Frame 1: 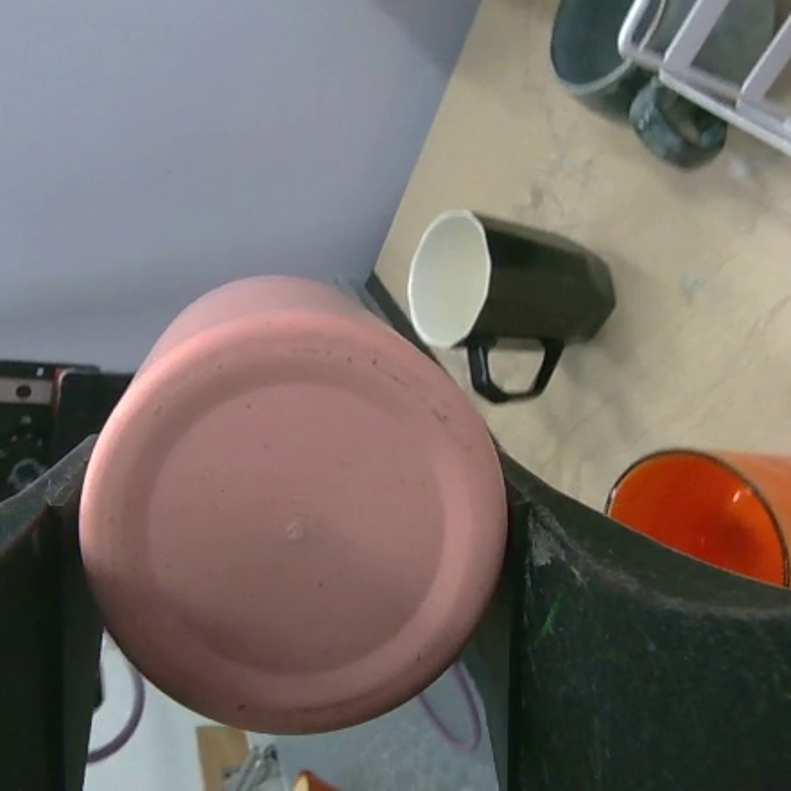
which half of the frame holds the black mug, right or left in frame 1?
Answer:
Right
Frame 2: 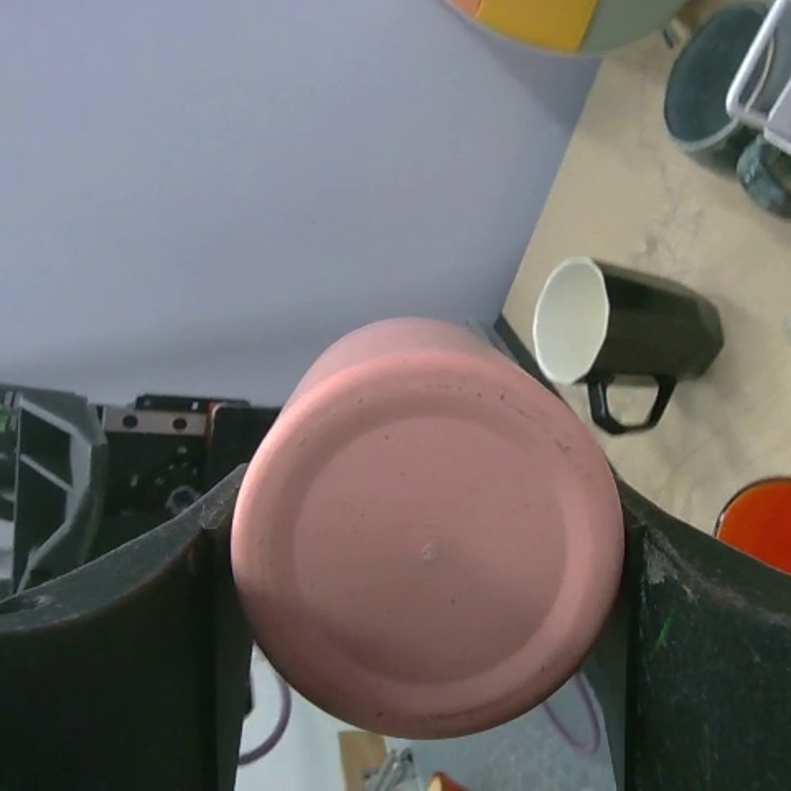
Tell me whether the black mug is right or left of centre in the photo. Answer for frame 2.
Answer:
Right
